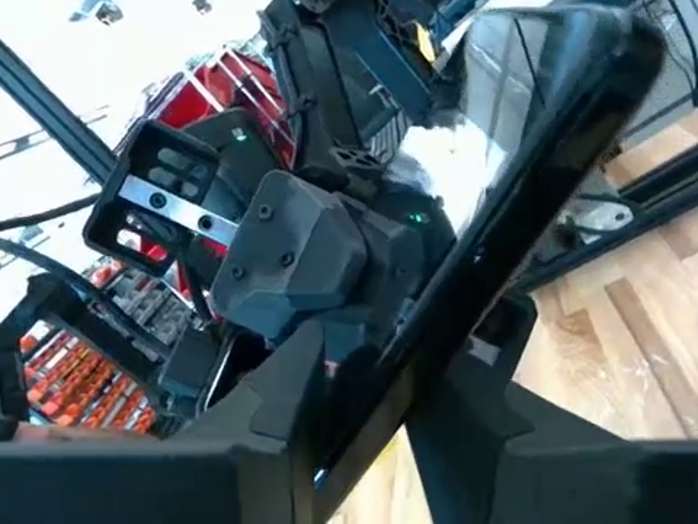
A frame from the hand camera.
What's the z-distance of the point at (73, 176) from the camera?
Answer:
Approximately 338.1 cm.
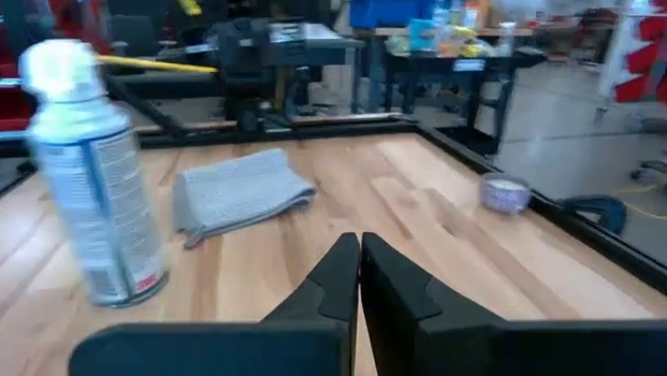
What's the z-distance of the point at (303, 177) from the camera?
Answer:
Approximately 51.7 cm.
